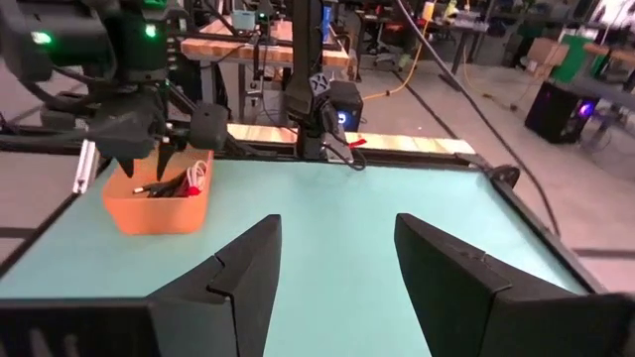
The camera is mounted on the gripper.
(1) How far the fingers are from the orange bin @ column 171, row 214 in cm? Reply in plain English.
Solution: Distance from the claw tips to the orange bin @ column 171, row 214 is estimated at 37.5 centimeters.
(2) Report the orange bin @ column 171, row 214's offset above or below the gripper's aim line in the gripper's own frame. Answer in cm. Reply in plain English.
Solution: The up/down move of the end effector in its own frame that lines it up with the orange bin @ column 171, row 214 is 14.1 centimeters down.
